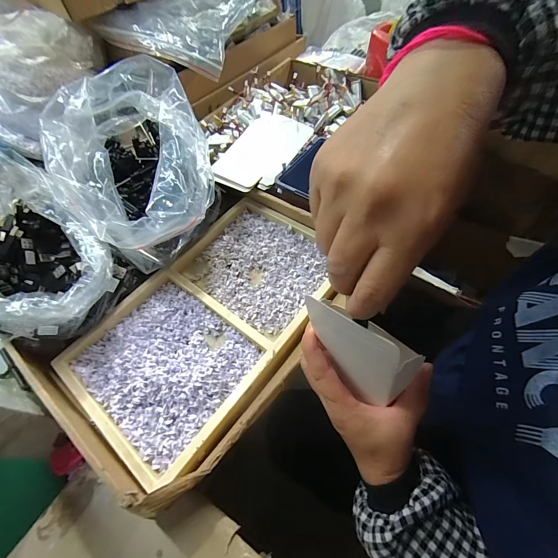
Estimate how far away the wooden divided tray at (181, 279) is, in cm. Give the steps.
Opposite edges: (83, 412), (309, 217)
Real span ~ 35.4 cm
Span in the image = sqrt((309 - 83)**2 + (412 - 217)**2) = 298 px
Focal length ~ 290 px
Distance from the camera = focal length * real span / span in the image = 290 * 35.4 / 298 = 34.4 cm
